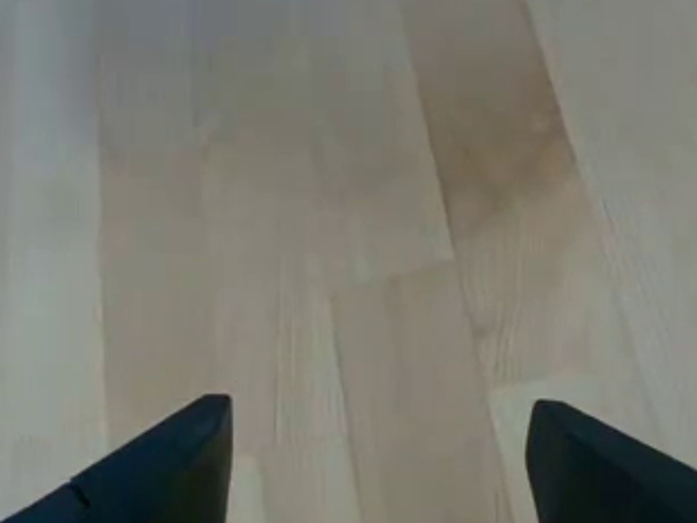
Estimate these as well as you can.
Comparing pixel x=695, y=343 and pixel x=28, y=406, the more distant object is pixel x=28, y=406.
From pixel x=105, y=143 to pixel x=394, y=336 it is 6 inches.
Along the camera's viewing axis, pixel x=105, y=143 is 13 inches out.
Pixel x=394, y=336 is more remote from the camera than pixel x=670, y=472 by 7 inches.
